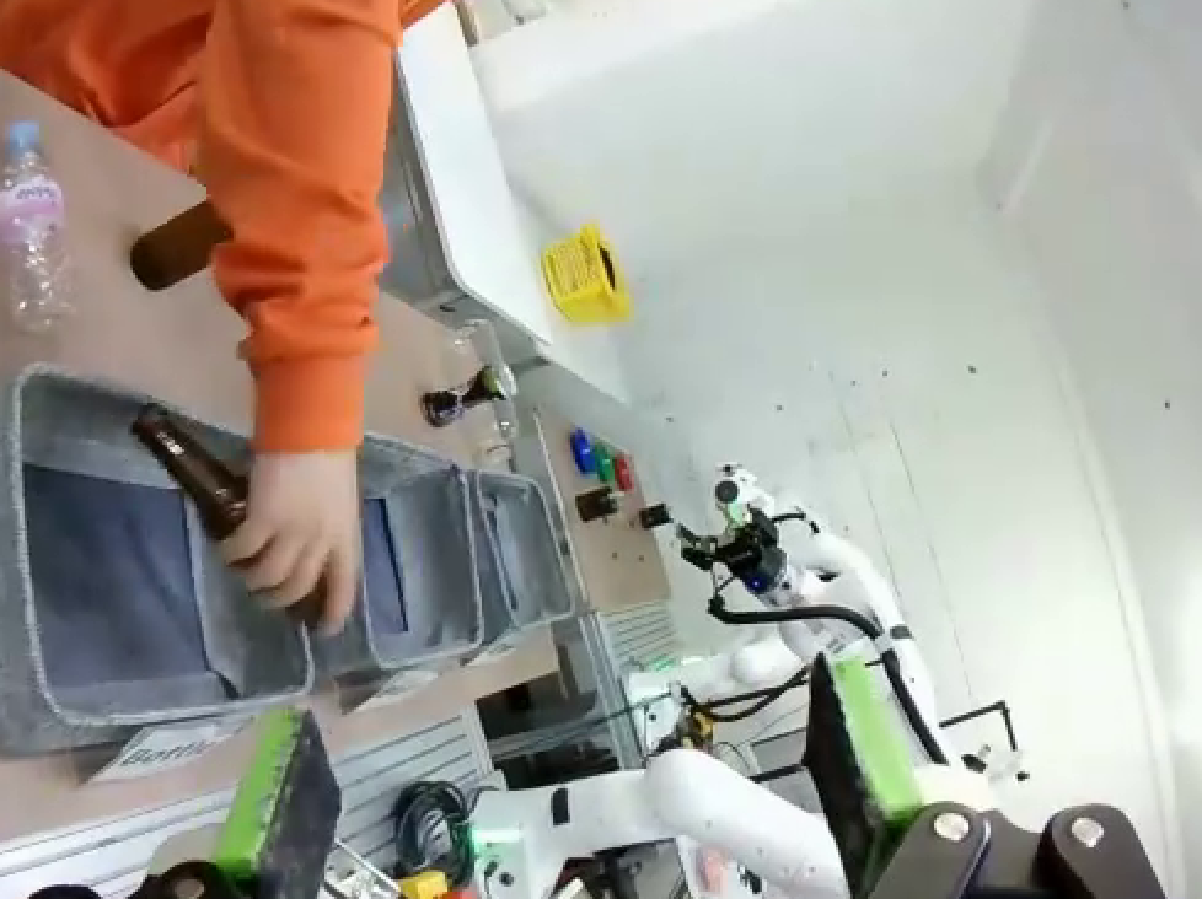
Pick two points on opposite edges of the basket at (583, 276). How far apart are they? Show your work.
Real size ≈ 28.8 cm
Opposite edges: (569, 239), (600, 322)
Apparent size = √((600 − 569)² + (322 − 239)²) = 89 px
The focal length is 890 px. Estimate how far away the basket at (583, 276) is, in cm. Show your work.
Distance = focal length × real size ÷ apparent size = 890 × 28.8 ÷ 89 = 288.0 cm
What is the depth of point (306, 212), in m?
0.524
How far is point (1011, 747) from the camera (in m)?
2.299
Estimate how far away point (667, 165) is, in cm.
297.6
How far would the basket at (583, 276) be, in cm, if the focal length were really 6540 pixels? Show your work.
Distance = focal length × real size ÷ apparent size = 6540 × 28.8 ÷ 89 = 2116.3 cm
